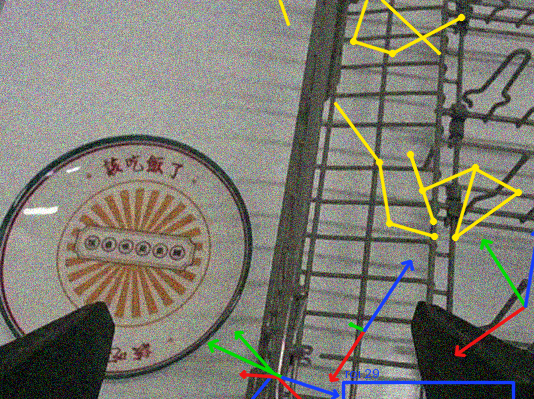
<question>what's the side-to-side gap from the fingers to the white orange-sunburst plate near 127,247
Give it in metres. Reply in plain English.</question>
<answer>I'd say 0.113 m left.</answer>
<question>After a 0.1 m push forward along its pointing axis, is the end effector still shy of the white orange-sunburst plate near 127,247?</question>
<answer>yes</answer>
